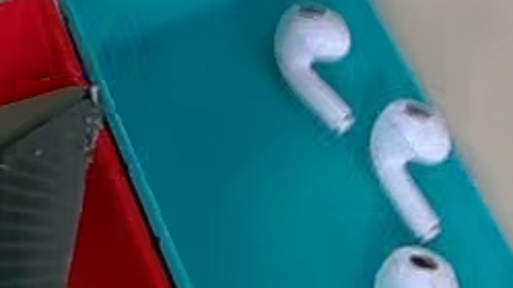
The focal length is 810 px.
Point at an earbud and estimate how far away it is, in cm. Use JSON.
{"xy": [312, 31], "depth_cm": 20.2}
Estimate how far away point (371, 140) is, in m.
0.198
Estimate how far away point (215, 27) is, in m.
0.209
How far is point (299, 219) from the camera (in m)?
0.194
